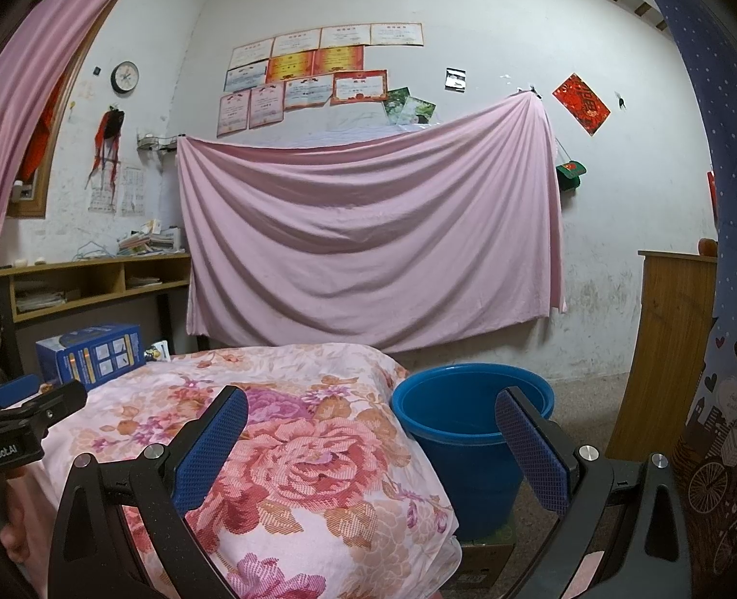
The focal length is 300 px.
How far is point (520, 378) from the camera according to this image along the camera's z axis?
0.473 meters

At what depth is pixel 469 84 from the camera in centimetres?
113.4

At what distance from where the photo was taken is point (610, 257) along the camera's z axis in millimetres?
1175

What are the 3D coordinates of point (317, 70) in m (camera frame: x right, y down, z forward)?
(-0.262, -1.176, 1.184)

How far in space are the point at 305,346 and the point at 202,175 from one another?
1.202 metres

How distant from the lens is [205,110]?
1249mm

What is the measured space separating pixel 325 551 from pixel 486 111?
1.549m

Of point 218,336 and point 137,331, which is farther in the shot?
point 218,336

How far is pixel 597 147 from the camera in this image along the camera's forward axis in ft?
3.592

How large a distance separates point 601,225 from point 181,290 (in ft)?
7.148

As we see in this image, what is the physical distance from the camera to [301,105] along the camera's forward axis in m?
1.220

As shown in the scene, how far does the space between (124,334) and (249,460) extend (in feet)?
1.155

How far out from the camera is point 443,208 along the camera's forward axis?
3.951ft

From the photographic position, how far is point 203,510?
0.445 feet

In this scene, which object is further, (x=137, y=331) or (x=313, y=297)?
(x=313, y=297)

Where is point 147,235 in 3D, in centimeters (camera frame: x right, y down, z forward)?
(-103.4, -30.4, 108.8)

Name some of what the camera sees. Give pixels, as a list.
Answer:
- blue bucket [473,435]
- cardboard box [487,556]

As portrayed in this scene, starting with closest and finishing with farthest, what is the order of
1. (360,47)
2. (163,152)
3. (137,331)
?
(137,331), (360,47), (163,152)
